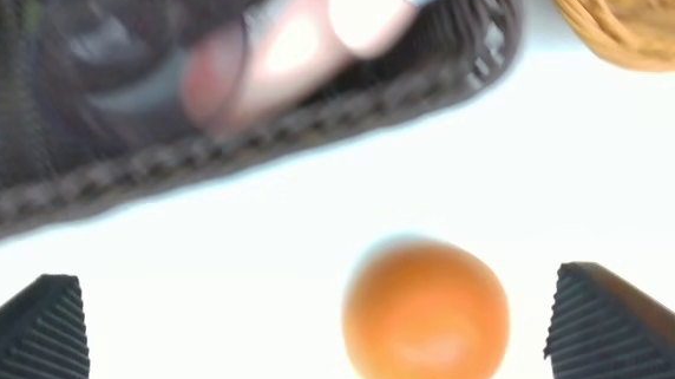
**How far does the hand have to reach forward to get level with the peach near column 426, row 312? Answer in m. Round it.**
That'd be 0.10 meters.

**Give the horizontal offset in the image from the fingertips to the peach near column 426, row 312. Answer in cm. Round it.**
From here, 4 centimeters right.

